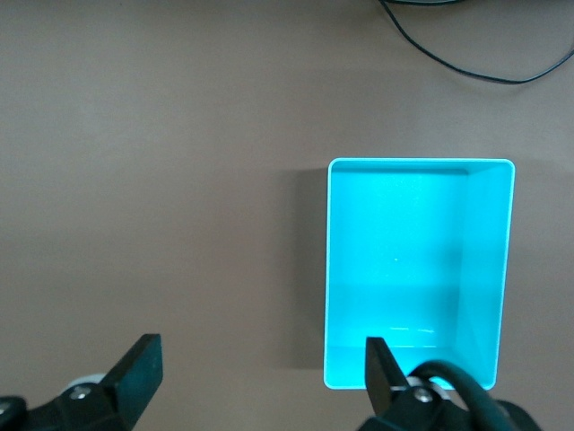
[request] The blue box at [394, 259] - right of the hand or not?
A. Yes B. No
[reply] A. Yes
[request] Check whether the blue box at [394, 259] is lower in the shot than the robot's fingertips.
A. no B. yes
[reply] A. no
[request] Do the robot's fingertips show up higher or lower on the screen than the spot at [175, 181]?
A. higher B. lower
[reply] B. lower
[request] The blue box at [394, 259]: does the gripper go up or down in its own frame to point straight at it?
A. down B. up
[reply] A. down
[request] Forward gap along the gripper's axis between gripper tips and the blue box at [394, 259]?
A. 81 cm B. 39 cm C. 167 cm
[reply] B. 39 cm
